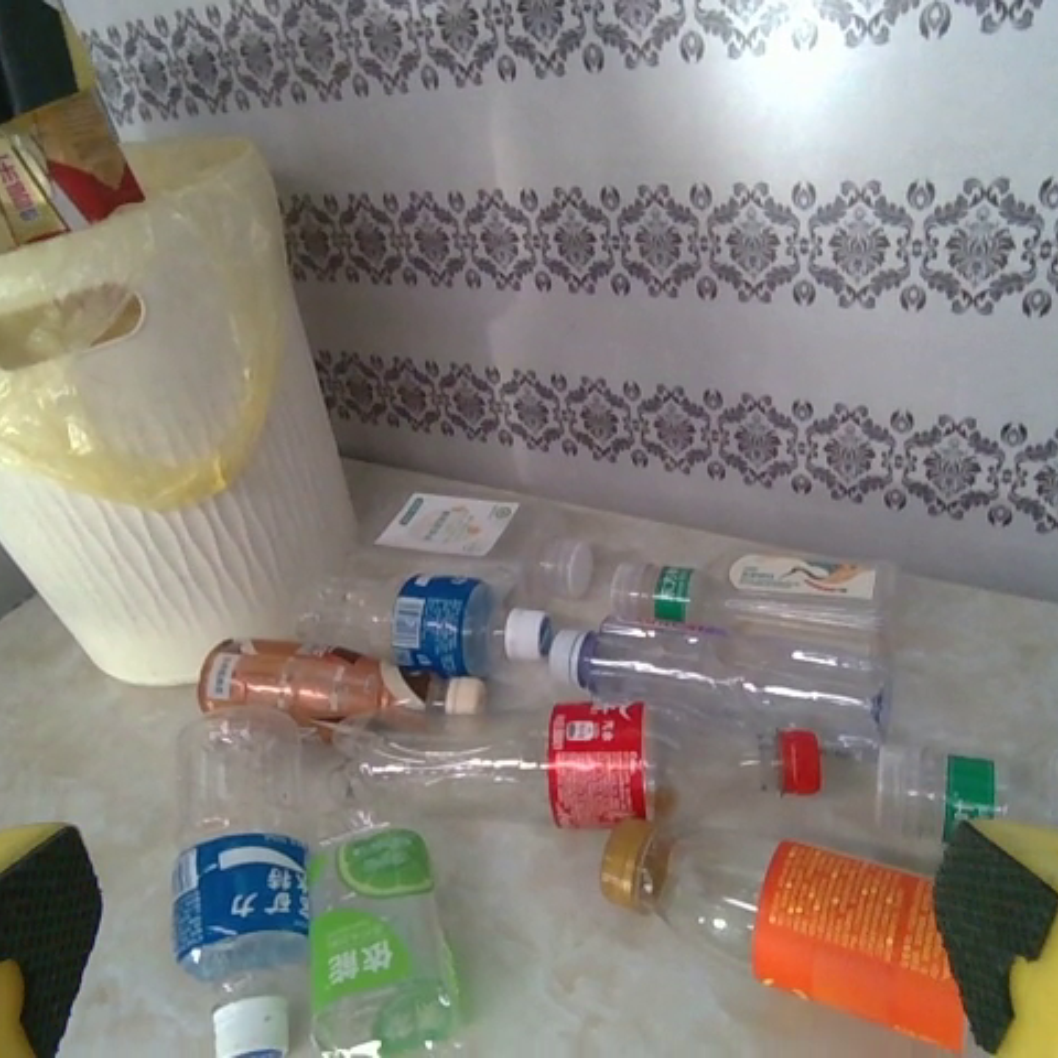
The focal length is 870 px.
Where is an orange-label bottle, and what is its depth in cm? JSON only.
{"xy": [845, 931], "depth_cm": 32.0}
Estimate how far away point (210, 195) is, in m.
0.448
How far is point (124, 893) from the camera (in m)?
0.464
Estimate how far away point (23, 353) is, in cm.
42.8
